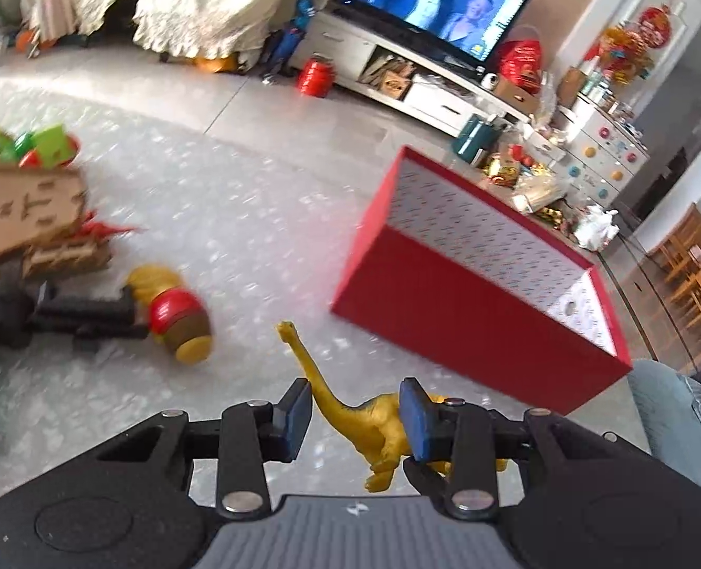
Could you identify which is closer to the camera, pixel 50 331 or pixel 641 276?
pixel 50 331

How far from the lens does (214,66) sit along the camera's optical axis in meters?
1.554

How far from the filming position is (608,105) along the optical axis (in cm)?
189.1

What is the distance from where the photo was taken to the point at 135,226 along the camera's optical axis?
1.005 feet

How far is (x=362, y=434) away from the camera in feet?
0.481

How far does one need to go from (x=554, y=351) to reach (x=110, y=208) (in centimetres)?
42.6

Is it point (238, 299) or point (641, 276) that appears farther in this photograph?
point (641, 276)

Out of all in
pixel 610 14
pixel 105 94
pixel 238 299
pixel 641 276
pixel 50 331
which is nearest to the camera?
pixel 50 331

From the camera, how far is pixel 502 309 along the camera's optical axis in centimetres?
29.7

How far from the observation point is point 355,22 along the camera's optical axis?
5.838ft

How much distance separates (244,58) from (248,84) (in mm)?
161

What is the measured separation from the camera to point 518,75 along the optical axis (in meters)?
1.912

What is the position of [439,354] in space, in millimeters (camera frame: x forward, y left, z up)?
(343, -81, -63)

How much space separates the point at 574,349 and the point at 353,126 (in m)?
1.628

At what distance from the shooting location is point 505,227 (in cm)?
44.2

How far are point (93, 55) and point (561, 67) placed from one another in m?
2.727

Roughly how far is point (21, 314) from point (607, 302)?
0.550 meters

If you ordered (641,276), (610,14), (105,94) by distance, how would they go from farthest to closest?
(641,276), (610,14), (105,94)

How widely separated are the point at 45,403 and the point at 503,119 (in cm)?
239.0

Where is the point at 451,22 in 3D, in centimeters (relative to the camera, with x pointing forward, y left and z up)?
(179.5, -56.5, 149.0)

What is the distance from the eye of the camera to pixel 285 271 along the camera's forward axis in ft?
1.149

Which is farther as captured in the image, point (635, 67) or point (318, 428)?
point (635, 67)

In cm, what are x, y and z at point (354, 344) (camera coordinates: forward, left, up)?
(32.8, -0.3, -5.1)
